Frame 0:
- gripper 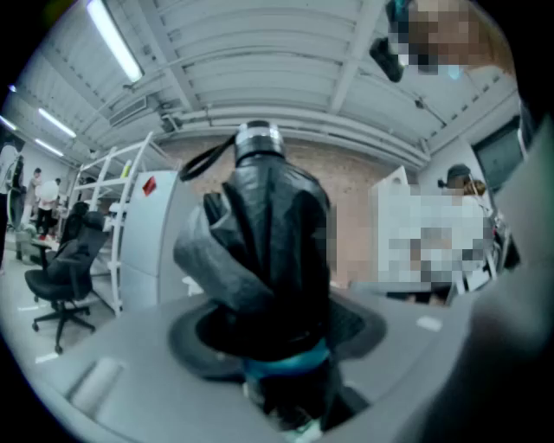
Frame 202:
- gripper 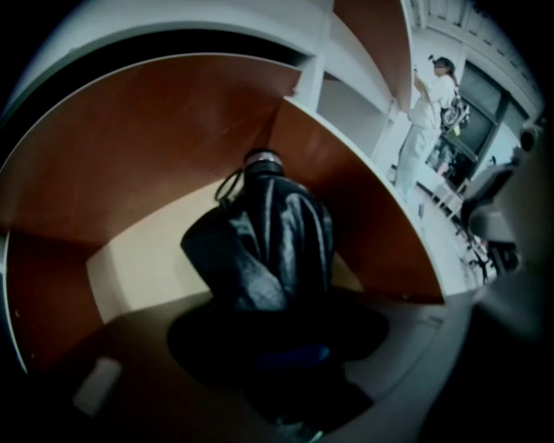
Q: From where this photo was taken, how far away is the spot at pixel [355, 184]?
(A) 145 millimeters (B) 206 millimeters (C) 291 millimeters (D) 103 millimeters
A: D
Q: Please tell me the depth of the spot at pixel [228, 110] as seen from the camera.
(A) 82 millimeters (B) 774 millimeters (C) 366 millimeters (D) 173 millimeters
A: A
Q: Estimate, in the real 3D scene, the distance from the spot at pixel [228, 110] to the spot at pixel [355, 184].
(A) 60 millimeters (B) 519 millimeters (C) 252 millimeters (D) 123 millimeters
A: D
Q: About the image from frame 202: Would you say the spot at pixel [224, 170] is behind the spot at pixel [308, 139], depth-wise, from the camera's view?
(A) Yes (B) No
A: A
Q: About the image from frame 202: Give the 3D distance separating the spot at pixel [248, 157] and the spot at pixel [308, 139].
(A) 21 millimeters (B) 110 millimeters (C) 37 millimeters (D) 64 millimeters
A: D
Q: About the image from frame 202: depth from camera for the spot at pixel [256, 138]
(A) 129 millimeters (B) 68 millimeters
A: A
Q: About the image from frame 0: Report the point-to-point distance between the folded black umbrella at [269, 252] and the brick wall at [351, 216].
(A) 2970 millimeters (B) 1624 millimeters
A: B
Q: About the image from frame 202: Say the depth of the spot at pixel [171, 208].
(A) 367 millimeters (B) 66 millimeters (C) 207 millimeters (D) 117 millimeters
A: D
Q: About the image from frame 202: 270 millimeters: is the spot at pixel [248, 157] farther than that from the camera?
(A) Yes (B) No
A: B
